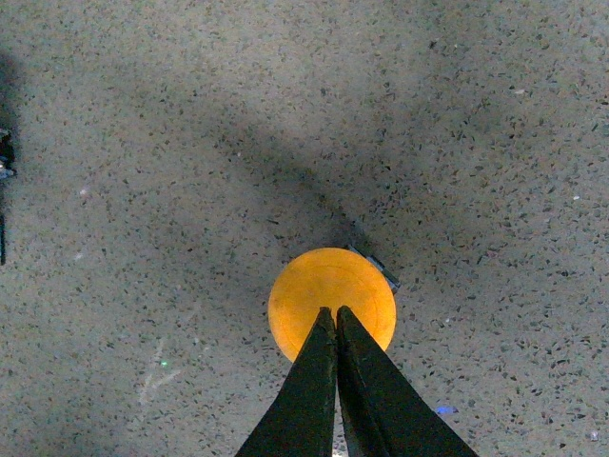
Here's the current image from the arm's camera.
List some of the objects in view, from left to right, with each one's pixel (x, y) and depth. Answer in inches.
1. orange round disc: [332, 278], 4.2 in
2. black plastic part: [393, 282], 6.3 in

